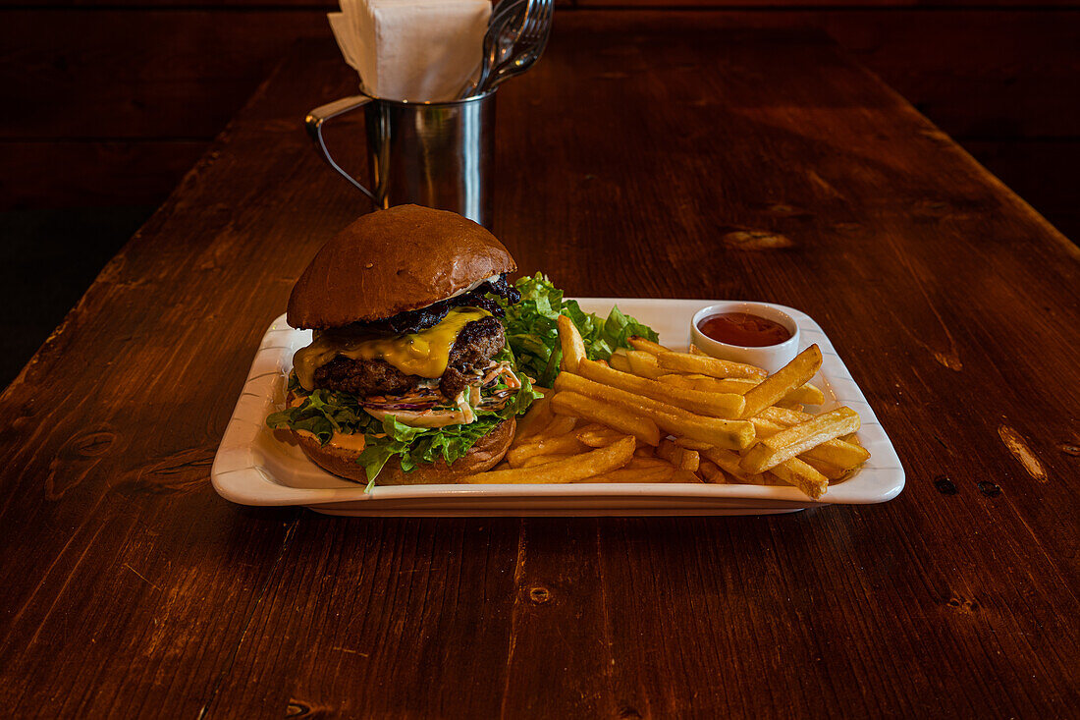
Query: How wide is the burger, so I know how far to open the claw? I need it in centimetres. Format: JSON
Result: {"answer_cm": 12.1}
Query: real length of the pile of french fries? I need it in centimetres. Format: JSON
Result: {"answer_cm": 16.5}
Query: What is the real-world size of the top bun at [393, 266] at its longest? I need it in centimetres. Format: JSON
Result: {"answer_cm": 10.3}
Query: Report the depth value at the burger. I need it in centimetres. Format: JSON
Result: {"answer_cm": 66.4}
